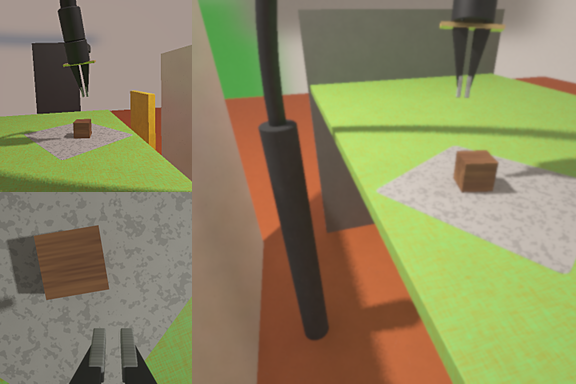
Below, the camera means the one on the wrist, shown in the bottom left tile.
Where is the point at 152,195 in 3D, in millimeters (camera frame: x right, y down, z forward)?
(54, -88, 257)

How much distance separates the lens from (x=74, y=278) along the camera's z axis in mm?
214

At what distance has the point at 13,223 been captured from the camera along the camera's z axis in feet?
0.86

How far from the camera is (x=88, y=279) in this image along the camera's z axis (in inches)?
8.41

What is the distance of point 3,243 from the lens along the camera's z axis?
263mm

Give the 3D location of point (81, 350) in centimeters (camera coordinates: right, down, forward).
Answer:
(-1.4, 6.3, 27.0)

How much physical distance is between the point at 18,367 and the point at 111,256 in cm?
14.4

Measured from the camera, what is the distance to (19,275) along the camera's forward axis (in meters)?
0.27

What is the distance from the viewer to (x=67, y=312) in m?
0.27

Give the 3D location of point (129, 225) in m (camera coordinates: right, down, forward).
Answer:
(0.032, -0.060, 0.260)

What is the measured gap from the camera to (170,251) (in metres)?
0.26

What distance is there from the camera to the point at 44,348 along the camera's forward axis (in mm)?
270

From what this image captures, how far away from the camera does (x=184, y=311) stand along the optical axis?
0.27 m
